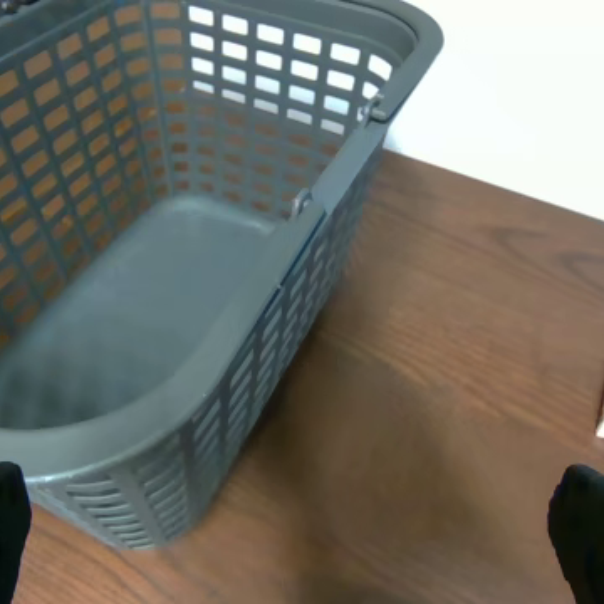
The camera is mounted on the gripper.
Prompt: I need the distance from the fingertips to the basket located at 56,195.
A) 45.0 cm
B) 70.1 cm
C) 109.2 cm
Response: A) 45.0 cm

